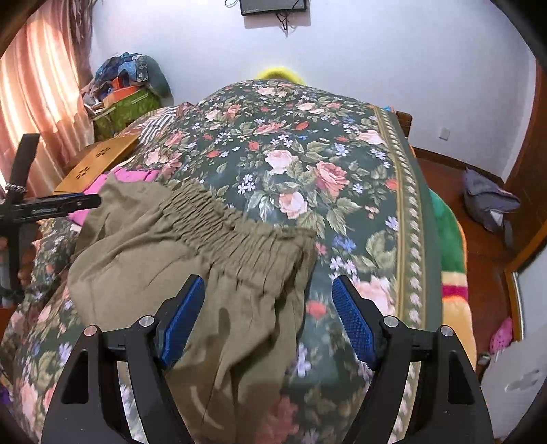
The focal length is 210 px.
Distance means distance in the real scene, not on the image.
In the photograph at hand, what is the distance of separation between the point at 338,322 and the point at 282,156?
0.709ft

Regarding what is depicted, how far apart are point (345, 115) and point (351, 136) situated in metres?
0.082

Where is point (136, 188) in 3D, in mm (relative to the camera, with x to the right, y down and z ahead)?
(-187, -55, 258)

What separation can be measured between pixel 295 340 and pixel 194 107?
2.213 ft

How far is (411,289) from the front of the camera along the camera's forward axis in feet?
0.576

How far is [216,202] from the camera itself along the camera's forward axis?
0.218m

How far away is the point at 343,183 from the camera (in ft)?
0.834

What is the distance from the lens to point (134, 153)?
70.4 centimetres

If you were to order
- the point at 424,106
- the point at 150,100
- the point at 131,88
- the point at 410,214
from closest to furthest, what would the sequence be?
the point at 410,214 → the point at 424,106 → the point at 131,88 → the point at 150,100

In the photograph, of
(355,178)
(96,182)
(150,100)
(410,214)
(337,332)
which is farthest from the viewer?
(150,100)

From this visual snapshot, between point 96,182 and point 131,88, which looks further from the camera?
point 131,88

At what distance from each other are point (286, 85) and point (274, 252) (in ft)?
1.871

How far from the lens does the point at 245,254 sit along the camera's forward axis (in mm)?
176

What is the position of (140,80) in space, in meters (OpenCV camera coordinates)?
(-0.934, -1.083, 1.065)

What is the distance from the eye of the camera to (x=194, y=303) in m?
0.094

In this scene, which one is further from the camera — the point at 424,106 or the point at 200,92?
the point at 200,92

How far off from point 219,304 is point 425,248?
230 mm

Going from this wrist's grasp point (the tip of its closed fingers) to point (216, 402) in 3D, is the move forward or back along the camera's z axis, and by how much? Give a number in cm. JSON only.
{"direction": "back", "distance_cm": 2.1}

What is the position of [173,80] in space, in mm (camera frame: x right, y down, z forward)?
(-732, -1145, 1230)

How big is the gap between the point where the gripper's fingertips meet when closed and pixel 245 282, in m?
0.036

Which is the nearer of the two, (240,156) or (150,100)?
(240,156)

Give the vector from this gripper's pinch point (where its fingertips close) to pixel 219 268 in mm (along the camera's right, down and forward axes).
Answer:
(-40, -2, 39)

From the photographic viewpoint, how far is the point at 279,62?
1.047 meters

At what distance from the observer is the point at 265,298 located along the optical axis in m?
0.152

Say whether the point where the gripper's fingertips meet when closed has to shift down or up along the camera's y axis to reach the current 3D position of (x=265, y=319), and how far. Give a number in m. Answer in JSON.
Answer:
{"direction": "down", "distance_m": 0.031}

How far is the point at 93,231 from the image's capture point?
0.704 feet
